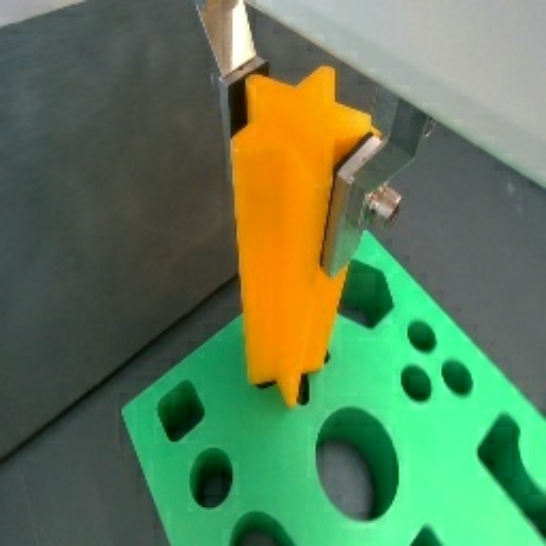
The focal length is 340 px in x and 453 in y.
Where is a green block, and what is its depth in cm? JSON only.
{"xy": [453, 453], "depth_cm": 20.7}
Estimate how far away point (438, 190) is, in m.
0.403
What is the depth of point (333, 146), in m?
0.113
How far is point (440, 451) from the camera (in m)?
0.207
